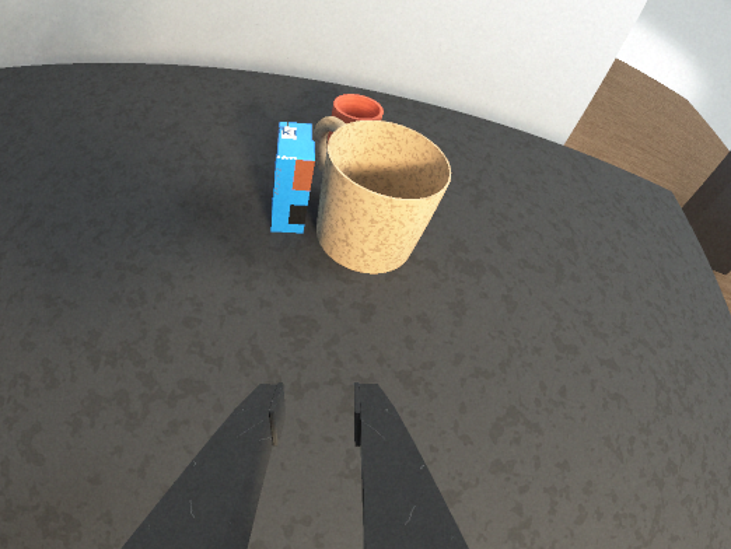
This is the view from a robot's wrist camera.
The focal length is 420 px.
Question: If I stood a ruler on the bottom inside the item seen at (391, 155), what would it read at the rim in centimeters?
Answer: 6.5 centimeters

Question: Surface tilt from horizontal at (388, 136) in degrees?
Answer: 89 deg

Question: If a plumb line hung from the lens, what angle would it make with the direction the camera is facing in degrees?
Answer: 38 deg

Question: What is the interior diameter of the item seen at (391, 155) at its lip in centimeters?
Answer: 7.1 centimeters

